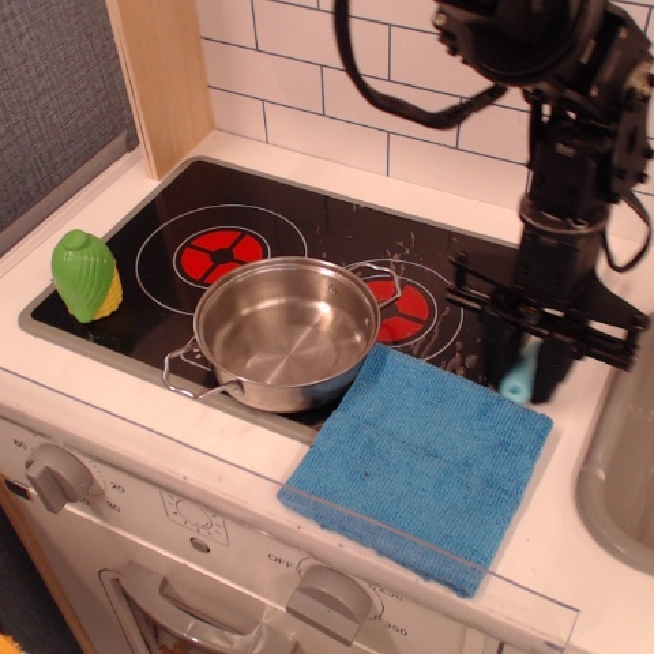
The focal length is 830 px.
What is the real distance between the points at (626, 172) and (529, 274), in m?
0.066
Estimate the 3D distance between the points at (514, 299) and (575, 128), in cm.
9.5
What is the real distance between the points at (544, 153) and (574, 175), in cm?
1.6
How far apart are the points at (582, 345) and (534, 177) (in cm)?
9.0
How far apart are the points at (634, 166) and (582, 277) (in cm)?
6.3
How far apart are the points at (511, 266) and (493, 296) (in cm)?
1.8
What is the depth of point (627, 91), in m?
0.325
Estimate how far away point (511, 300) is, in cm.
42.1
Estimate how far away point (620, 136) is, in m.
0.336
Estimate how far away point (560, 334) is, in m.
0.403
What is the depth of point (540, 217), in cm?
37.2
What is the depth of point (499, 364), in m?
0.433
